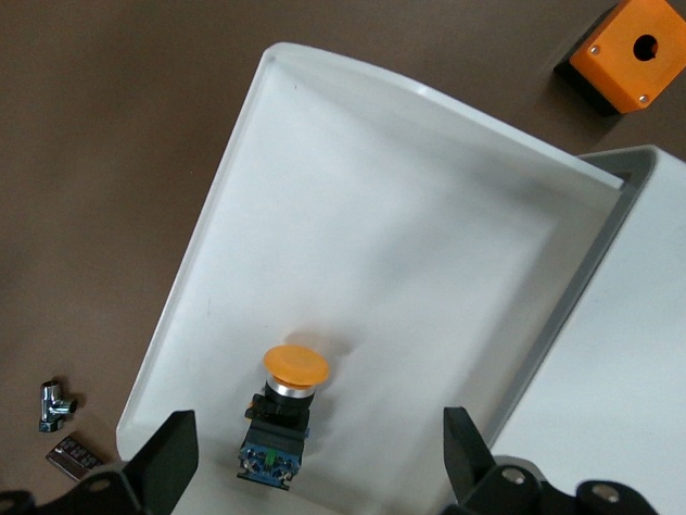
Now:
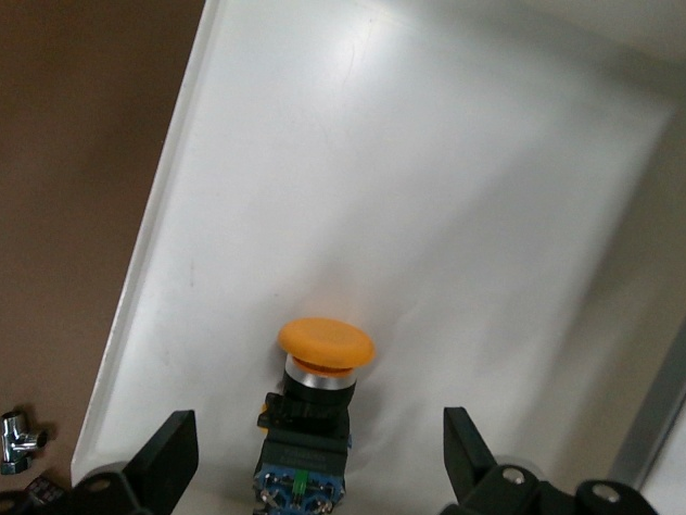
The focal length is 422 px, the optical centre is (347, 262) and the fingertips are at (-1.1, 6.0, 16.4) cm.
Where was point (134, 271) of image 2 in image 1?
[170, 302]
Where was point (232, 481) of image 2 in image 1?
[224, 452]
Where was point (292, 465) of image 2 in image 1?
[266, 445]
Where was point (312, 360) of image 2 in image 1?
[283, 377]
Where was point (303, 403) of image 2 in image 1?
[276, 405]
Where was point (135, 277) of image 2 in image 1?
[170, 306]
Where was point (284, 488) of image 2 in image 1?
[259, 460]
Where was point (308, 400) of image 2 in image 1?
[280, 403]
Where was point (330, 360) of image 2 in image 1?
[296, 378]
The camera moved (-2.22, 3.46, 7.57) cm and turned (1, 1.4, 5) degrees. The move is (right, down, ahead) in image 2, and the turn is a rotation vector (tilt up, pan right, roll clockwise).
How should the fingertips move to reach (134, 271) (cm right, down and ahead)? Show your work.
Match in image 1: (170, 302)
Lens distortion: small
With the camera's turn undone = (170, 302) rotated by (-1, -1.4, -5) degrees = (162, 326)
Disparity in y = 326 - 271 = 55 px
Pixels from centre = 326 - 262 = 64 px
Depth = (focal length × move down - pixels from centre × move ahead) / disparity = (422 × 3.46 - 64 × 7.57) / 55 = (1460.12 - 484.48) / 55 = 975.64 / 55 = 17.7 cm
Right of the camera = (x - centre x) × depth / focal length = (134 - 347) × 17.7 / 422 = -8.9 cm
Down from the camera = (y - centre y) × depth / focal length = (271 - 262) × 17.7 / 422 = 0.4 cm
Offset = (right, down, depth) - fingertips = (-8.9, 0.4, 17.7) - (-1.1, 6.0, 16.4) = (-7.8, -5.6, 1.3) cm
If I closed now, would that point be between the fingertips? no
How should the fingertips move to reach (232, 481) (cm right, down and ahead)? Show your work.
Match in image 1: (224, 452)
Lens distortion: small
With the camera's turn undone = (224, 452) rotated by (-1, -1.4, -5) degrees = (229, 473)
Disparity in y = 473 - 481 = -8 px, too small to triangulate
Estimated depth ≈ 19.9 cm
Right of the camera ≈ -5.5 cm
Down from the camera ≈ 10.5 cm
Offset = (right, down, depth) - fingertips = (-5.5, 10.5, 19.9) - (-1.1, 6.0, 16.4) = (-4.4, 4.5, 3.5) cm
If I closed now, would that point be between the fingertips? no
